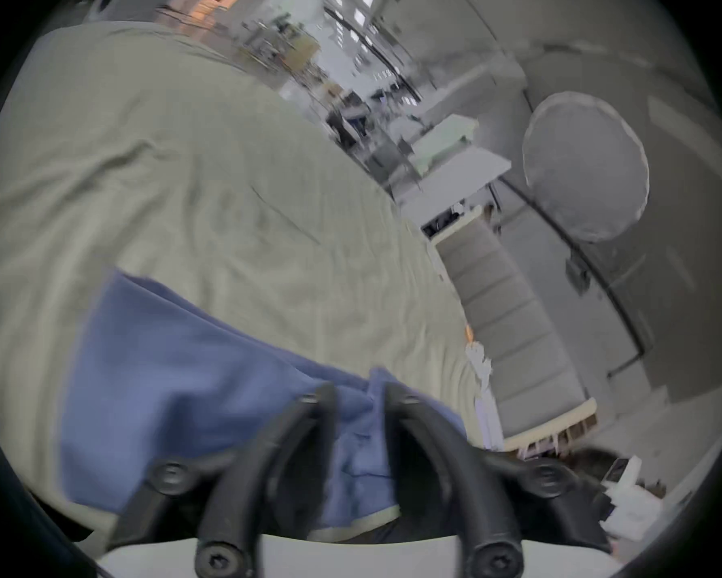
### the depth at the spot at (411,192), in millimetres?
That's 3623 mm.

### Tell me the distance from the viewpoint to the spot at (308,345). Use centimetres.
Its depth is about 24.1 cm.

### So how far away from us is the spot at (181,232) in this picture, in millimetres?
That's 171 mm.

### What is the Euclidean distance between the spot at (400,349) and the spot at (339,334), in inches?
About 6.2 in apart.

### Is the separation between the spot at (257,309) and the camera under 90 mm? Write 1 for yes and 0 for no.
0

